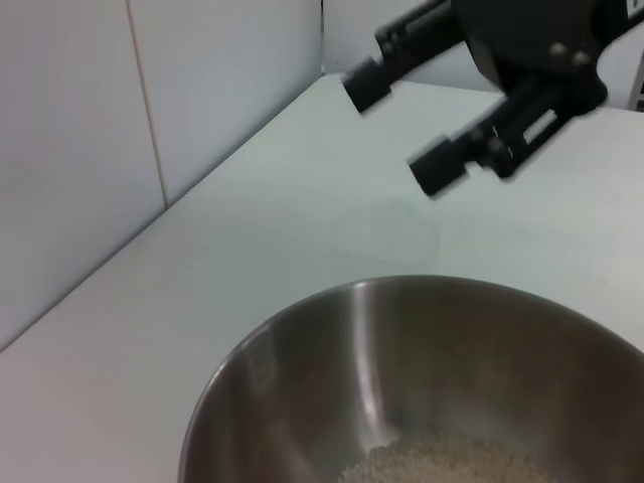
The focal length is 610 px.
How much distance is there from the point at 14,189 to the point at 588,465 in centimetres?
37.7

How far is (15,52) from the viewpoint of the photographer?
1.250ft

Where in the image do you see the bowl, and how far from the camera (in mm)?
(303,373), 326 mm

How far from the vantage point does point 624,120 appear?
68.1 cm

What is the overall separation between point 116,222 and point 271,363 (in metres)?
0.255

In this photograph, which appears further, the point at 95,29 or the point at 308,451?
the point at 95,29

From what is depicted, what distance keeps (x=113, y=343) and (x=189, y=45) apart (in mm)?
274

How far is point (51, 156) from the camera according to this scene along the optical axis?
42.8 centimetres

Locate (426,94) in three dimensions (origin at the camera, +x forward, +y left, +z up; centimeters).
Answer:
(75.9, -13.7, 18.5)

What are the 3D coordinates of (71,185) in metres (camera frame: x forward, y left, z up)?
(0.451, 0.177, 0.043)

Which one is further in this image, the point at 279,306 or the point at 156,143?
the point at 156,143

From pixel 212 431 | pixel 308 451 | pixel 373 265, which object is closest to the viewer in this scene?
pixel 212 431

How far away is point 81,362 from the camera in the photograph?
1.362ft

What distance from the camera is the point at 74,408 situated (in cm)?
38.5

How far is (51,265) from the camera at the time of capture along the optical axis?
452 millimetres

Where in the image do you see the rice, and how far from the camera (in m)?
[443,466], 0.341 m

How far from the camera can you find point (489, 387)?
0.345 metres

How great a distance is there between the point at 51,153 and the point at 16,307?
11.0 cm

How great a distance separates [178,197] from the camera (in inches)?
23.04
